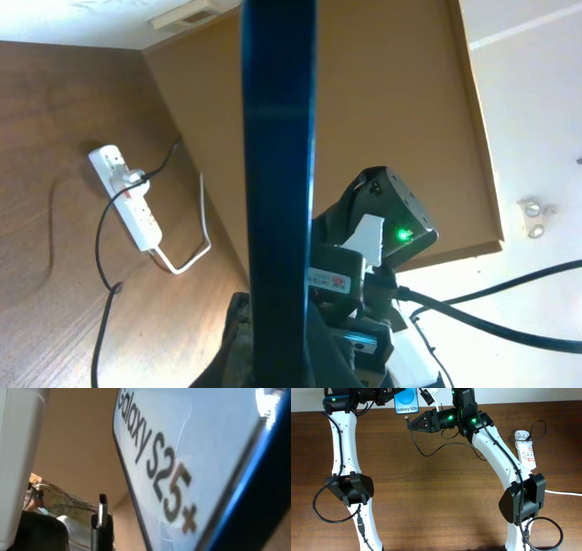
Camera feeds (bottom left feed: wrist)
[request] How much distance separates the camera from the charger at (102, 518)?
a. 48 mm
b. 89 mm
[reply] b. 89 mm
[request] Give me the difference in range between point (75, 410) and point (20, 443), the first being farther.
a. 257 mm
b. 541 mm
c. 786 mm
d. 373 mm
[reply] b. 541 mm
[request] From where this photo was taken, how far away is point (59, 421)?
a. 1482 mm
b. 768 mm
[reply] b. 768 mm
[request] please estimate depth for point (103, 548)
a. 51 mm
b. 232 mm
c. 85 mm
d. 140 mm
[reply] c. 85 mm
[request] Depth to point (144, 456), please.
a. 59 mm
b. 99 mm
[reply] a. 59 mm
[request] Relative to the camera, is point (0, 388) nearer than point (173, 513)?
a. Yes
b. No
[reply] b. No
